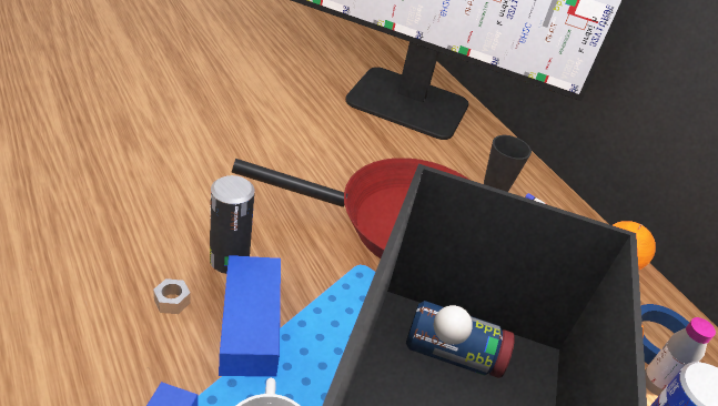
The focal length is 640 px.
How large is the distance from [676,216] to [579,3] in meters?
0.40

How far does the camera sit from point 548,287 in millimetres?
795

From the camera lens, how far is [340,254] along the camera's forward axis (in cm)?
92.7

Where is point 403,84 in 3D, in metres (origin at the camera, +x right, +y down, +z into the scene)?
(0.088, -0.232, 1.259)

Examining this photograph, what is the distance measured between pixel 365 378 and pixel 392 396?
0.04m

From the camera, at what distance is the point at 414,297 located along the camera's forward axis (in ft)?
2.87

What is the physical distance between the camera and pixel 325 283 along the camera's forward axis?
2.888 feet

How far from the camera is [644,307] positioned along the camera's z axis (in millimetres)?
912

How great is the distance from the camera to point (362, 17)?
120.0cm

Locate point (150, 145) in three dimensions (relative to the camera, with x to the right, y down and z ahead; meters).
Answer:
(-0.334, -0.091, 1.041)

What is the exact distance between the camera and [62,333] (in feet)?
2.48

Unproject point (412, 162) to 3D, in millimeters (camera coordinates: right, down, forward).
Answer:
(88, -67, 1056)

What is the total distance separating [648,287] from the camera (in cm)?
98.2

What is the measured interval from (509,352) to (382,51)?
843mm

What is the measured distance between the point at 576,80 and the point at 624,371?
2.134ft

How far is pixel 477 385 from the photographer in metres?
0.79
